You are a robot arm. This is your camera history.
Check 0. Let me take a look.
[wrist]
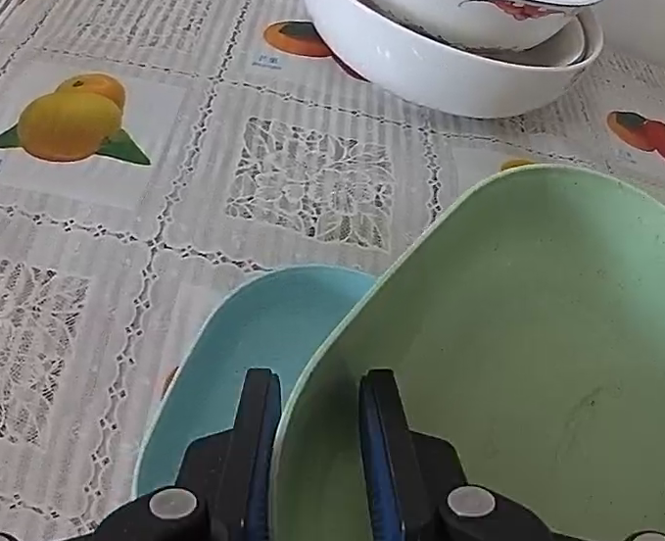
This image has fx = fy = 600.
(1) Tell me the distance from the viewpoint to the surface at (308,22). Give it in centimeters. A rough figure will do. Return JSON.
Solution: {"estimate_cm": 38}
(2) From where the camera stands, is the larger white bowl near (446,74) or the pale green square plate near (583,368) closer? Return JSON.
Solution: {"estimate": "pale green square plate"}
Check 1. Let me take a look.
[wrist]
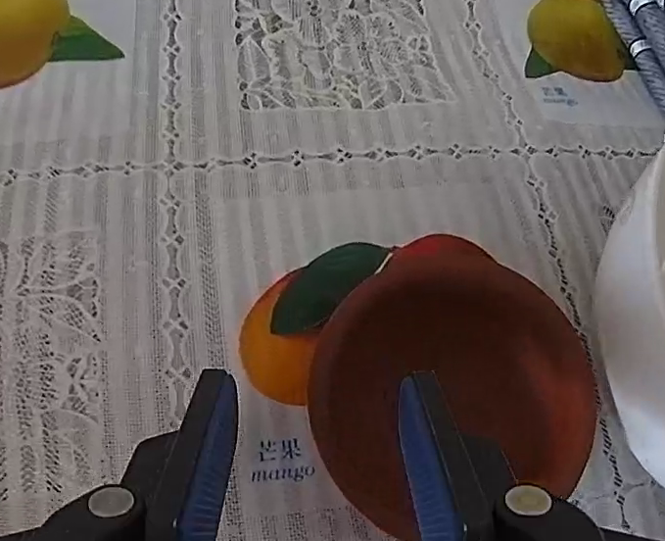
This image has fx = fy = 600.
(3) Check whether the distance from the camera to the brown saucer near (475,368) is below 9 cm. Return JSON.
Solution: {"estimate": false}
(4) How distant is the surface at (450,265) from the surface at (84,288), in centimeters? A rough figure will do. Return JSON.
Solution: {"estimate_cm": 10}
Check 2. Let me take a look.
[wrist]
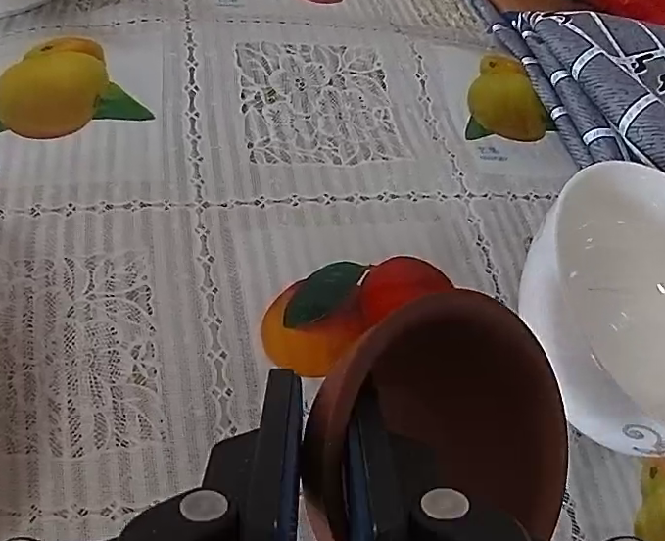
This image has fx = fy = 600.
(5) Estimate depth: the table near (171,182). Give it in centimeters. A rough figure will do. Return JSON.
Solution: {"estimate_cm": 25}
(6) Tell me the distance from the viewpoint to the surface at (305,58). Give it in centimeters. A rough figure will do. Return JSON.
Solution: {"estimate_cm": 30}
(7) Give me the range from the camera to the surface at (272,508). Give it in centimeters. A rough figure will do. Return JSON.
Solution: {"estimate_cm": 8}
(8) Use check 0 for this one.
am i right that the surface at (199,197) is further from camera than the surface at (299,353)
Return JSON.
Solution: {"estimate": true}
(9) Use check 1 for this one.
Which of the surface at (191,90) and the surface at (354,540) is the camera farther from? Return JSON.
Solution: {"estimate": "surface at (191,90)"}
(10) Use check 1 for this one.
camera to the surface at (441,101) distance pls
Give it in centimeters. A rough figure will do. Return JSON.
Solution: {"estimate_cm": 21}
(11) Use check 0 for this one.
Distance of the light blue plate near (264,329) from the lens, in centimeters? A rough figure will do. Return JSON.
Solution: {"estimate_cm": 23}
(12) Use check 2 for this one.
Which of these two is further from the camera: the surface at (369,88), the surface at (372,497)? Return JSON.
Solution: {"estimate": "surface at (369,88)"}
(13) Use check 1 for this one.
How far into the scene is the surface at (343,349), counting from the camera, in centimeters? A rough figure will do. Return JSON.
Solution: {"estimate_cm": 14}
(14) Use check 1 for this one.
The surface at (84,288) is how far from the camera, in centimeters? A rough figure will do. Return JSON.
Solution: {"estimate_cm": 16}
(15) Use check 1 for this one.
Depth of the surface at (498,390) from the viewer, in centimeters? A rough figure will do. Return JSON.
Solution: {"estimate_cm": 14}
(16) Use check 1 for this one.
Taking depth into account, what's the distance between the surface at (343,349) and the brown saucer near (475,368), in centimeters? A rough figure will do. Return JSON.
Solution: {"estimate_cm": 3}
